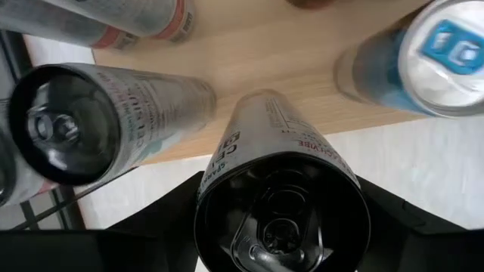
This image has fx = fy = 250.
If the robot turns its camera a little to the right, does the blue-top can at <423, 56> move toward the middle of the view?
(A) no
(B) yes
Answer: B
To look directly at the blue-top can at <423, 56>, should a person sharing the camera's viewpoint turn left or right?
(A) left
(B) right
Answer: B
